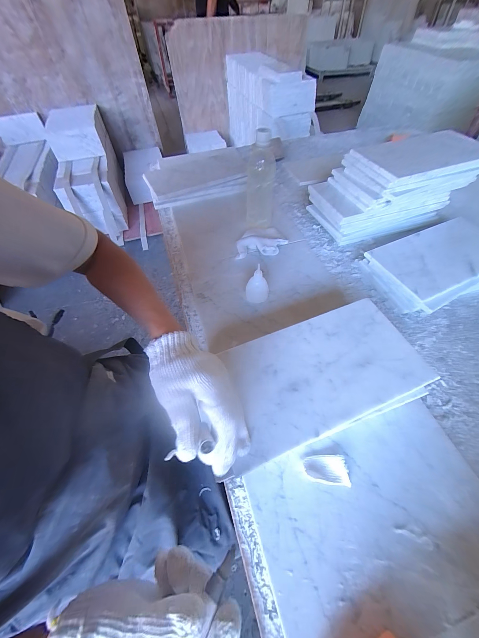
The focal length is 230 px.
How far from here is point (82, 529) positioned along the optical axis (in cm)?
26.6

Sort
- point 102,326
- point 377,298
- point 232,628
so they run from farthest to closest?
point 102,326, point 377,298, point 232,628

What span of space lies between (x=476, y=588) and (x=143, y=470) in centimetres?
43.1

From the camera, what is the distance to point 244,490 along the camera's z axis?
0.312m

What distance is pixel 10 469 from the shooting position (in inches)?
6.18

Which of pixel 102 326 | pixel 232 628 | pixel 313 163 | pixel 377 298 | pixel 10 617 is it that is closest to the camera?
pixel 232 628

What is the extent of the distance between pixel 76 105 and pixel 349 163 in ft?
8.160

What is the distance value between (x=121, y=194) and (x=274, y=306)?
6.405 ft

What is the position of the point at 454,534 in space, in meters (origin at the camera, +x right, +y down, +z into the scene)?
(0.263, 0.264, 0.278)

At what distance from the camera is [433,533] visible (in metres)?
0.278

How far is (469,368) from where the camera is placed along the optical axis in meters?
0.406

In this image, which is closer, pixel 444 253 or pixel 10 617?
pixel 10 617

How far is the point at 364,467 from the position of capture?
1.041 feet

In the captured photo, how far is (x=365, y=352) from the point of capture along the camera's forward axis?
1.109ft

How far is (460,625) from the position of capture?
0.793 ft

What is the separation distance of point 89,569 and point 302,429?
31.3 centimetres

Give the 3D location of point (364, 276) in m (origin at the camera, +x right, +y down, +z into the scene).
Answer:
(0.288, -0.098, 0.523)

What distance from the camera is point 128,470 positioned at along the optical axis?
12.44 inches

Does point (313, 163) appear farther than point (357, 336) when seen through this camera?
Yes

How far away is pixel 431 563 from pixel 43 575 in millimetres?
436

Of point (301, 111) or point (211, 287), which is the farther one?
point (301, 111)

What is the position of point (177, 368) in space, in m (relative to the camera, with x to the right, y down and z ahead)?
(-0.063, 0.051, 0.232)

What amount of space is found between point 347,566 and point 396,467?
0.135 metres
